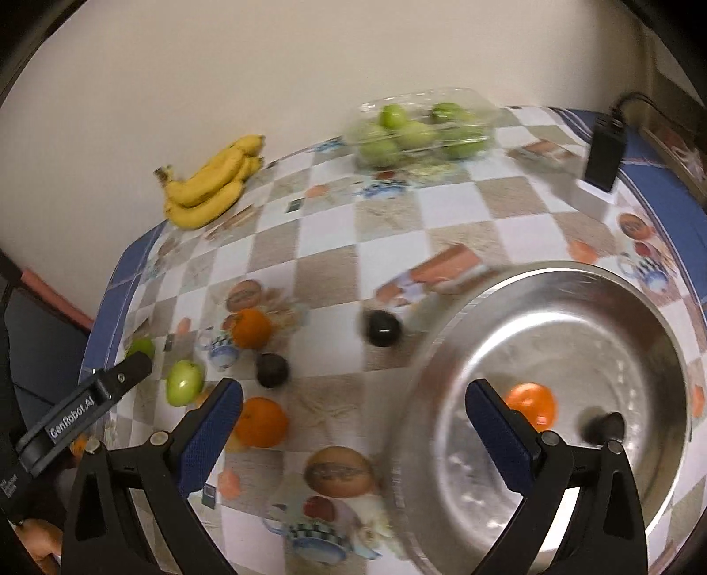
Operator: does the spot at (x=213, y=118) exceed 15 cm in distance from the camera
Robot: yes
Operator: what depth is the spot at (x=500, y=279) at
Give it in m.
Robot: ~0.161 m
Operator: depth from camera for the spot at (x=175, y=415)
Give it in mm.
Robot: ~239 mm
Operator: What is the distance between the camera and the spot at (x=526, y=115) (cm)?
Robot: ~28.3 cm
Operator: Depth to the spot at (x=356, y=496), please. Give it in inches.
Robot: ~6.1 in
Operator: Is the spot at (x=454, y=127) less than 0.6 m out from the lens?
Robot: yes
